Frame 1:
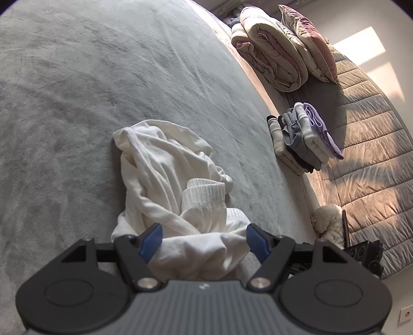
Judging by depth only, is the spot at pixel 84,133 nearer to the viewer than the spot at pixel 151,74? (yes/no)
Yes.
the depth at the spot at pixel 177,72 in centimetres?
35.8
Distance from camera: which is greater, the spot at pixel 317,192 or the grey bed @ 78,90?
spot at pixel 317,192
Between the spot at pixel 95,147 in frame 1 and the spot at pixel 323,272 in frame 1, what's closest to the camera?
spot at pixel 323,272 in frame 1
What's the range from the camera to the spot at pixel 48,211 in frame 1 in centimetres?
13.0
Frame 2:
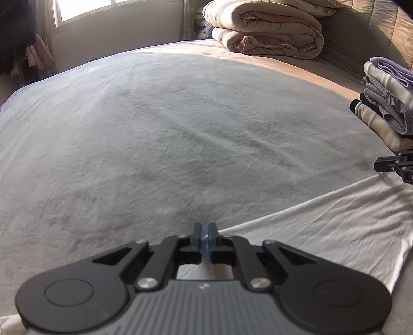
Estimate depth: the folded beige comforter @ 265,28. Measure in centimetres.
59.5
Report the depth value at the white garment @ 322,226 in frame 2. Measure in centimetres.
16.4
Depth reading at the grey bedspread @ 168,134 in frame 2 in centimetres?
26.6
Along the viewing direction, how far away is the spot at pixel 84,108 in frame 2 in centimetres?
36.3
